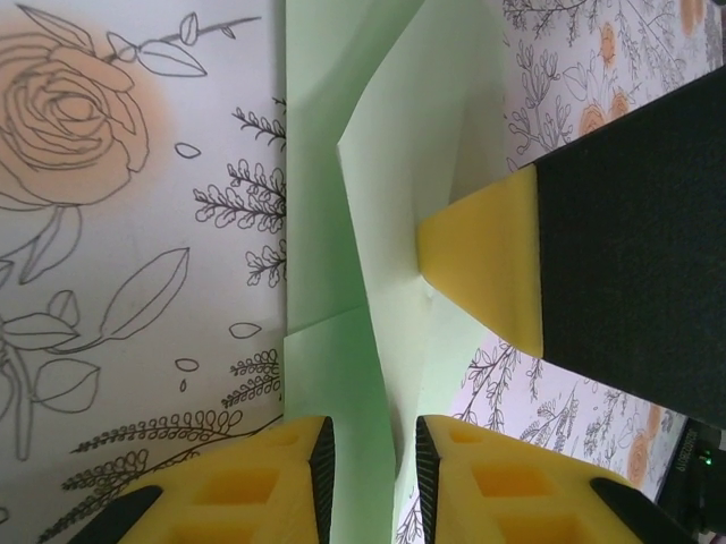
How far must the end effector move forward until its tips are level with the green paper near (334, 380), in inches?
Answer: 0.6 inches
